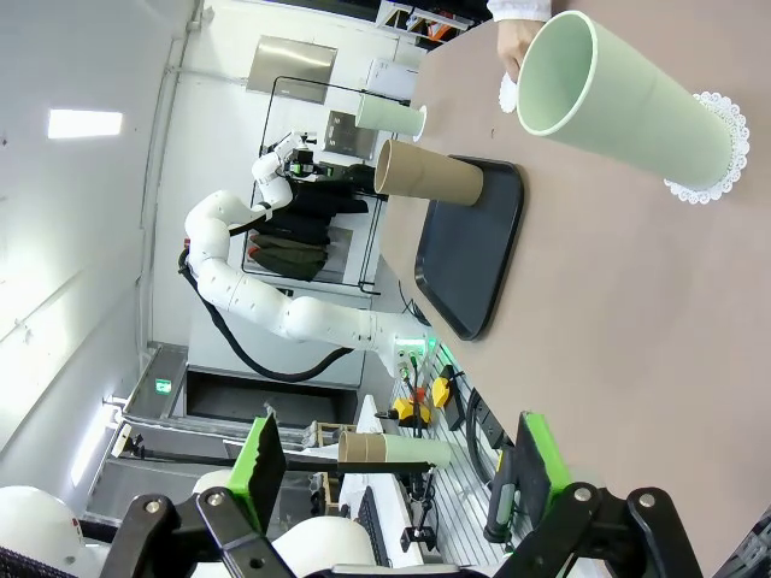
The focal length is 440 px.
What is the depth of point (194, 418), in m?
4.929
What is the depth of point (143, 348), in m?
4.174
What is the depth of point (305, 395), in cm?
556.7
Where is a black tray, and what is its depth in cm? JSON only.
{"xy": [466, 241], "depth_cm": 69.7}
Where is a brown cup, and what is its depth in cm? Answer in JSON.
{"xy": [411, 171], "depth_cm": 62.0}
